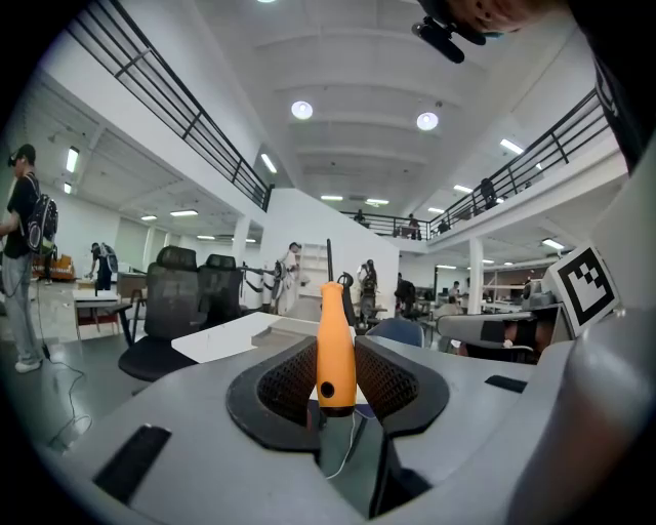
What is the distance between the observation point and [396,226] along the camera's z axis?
5718 mm

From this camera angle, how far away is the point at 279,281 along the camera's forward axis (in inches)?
122.43

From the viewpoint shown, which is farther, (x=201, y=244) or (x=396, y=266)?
(x=201, y=244)

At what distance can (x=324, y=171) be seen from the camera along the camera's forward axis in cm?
628.8

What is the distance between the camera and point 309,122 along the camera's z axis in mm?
4065

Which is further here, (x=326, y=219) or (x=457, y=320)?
(x=326, y=219)

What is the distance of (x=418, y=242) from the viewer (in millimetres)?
5361

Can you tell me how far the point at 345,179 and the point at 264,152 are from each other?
3634 millimetres

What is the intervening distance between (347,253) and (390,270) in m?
1.19

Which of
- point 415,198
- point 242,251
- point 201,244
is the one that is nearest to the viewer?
point 242,251

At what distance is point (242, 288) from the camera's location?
9.064 ft

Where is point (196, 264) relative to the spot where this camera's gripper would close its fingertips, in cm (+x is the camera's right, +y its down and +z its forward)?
(-105.4, -3.1, 85.7)

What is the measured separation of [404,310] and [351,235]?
2.28 meters

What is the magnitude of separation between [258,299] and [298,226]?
2197mm

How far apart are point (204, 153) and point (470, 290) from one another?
630.8 centimetres

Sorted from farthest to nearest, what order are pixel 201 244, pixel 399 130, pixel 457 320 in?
1. pixel 201 244
2. pixel 399 130
3. pixel 457 320

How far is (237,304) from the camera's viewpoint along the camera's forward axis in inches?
61.13

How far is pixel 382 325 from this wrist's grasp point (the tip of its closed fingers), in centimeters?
107.5

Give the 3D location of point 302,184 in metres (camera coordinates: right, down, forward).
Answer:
(-1.364, -3.560, 6.649)

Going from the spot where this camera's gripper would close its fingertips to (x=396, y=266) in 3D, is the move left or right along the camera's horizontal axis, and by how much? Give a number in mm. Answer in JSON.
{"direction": "right", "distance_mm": 1683}

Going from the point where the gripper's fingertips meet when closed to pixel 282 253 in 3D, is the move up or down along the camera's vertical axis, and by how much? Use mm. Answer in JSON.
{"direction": "up", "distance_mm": 249}

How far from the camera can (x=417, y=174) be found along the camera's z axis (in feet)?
18.09

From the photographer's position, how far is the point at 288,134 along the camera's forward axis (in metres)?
4.44

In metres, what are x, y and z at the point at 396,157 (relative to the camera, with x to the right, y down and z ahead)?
(2.395, -3.912, 4.960)

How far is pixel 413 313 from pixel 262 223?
14.740ft

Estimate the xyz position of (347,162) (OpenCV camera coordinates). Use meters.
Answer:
(0.625, -3.987, 5.626)
